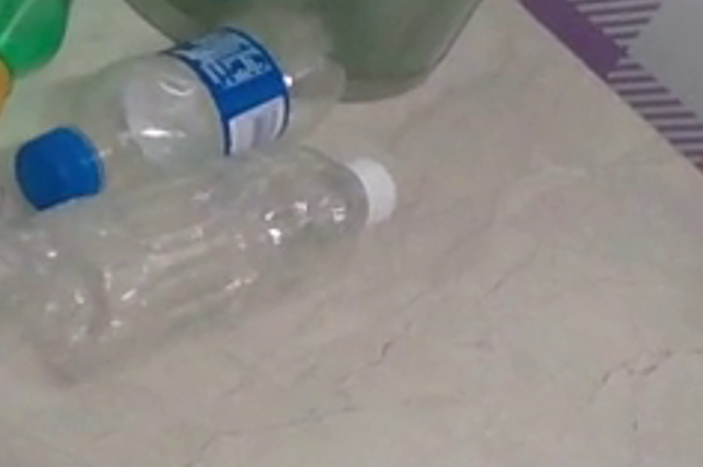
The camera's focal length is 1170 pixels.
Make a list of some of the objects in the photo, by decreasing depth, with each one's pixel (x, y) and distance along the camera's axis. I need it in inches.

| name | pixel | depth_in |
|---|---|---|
| clear plastic bottle | [260, 81] | 19.1 |
| clear plastic container | [159, 263] | 15.2 |

